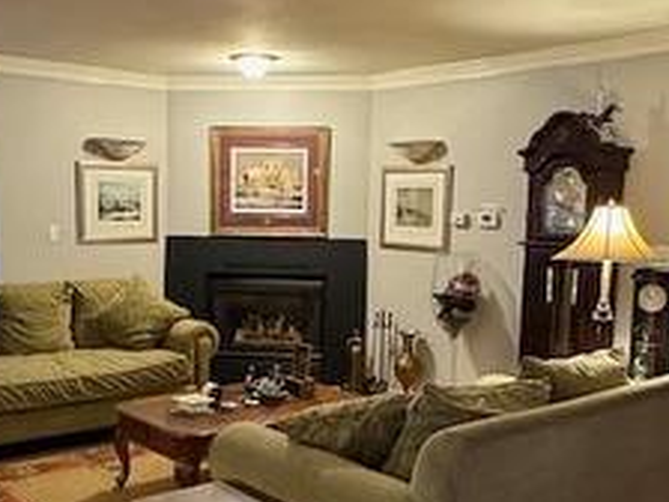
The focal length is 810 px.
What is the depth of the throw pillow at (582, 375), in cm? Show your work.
Endpoints: (523, 377), (627, 366)
Real size: about 37.0 cm
Apparent size = sqrt((627 - 523)^2 + (377 - 366)^2) = 105 px
Distance = focal length * real size / apparent size = 810 * 37.0 / 105 = 285.4 cm
